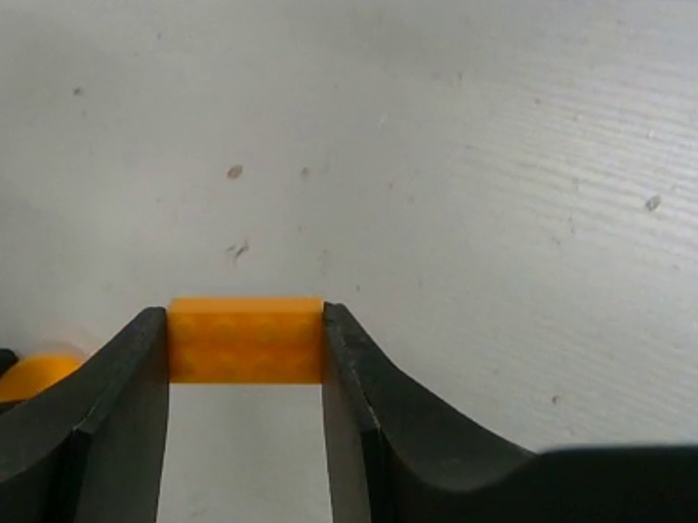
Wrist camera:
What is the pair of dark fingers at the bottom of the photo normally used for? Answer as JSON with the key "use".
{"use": "gripping and holding objects"}

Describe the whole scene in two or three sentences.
Two dark gripper fingers hold an orange block between their tips over a pale, light grey surface. The surface has scattered small dark specks and marks. At the left edge, a rounded yellow-orange item is partly visible beside something black.

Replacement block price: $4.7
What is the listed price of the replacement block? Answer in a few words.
$4.7

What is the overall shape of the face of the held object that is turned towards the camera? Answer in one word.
Rectangular

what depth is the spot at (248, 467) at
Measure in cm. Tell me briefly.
Looks like 23.7 centimetres.

